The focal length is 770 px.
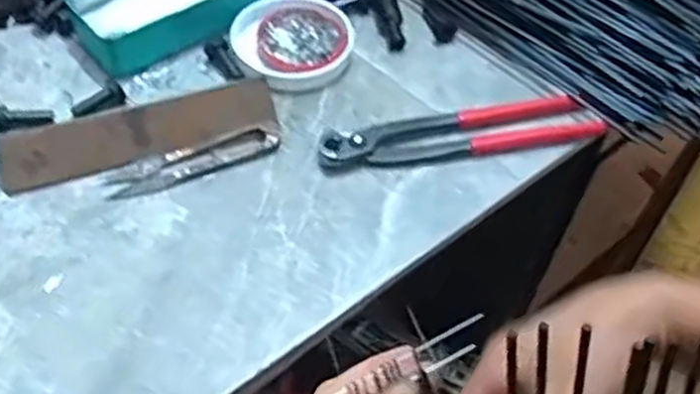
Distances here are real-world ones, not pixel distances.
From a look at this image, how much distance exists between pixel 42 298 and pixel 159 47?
0.706ft

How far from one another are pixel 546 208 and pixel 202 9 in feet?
2.088

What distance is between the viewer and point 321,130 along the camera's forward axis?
1.788 ft

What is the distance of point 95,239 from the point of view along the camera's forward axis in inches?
18.68

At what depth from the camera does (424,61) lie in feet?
1.995

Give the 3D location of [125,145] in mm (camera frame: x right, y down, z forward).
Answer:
(-149, -34, 510)

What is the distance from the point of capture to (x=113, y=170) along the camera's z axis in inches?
20.09

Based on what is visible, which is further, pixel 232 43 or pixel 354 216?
pixel 232 43

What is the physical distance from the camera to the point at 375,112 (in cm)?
56.3

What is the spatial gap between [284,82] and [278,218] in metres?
0.118

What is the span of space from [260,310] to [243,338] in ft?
0.068

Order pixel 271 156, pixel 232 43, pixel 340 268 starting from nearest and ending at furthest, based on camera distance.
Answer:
pixel 340 268, pixel 271 156, pixel 232 43

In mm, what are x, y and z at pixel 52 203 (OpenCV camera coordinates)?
(-191, 5, 492)

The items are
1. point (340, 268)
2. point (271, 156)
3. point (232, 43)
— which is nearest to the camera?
point (340, 268)

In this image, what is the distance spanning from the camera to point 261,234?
1.588 feet

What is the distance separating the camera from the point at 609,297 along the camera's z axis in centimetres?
40.5

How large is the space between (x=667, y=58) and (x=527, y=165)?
0.139 m

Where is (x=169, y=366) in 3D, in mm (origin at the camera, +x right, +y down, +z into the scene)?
(-100, 94, 425)

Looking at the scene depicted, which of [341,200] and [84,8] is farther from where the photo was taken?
[84,8]

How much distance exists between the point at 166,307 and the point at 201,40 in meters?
0.227

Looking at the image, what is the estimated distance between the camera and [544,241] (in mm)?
1093

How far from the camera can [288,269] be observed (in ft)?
1.543
